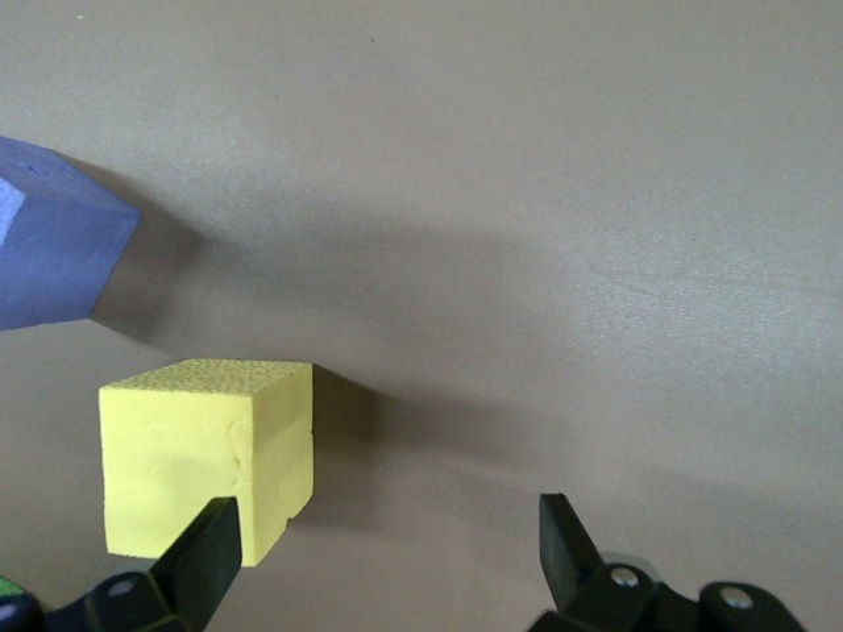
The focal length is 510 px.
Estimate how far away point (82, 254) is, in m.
0.215
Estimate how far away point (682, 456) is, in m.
0.210
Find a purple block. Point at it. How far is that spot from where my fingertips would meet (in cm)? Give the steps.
Where the fingertips would meet: at (391, 503), depth ≈ 16.4 cm
Purple block: at (54, 252), depth ≈ 19.9 cm
Ahead = object depth - fingertip depth = 19.9 - 16.4 = 3.5 cm
Right of the fingertips ≈ -13.5 cm
Down from the fingertips ≈ -8.6 cm
Distance = √(ahead² + right² + down²) = √(3.5² + (-13.5)² + (-8.6)²) = 16.4 cm
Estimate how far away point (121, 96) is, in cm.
23.0
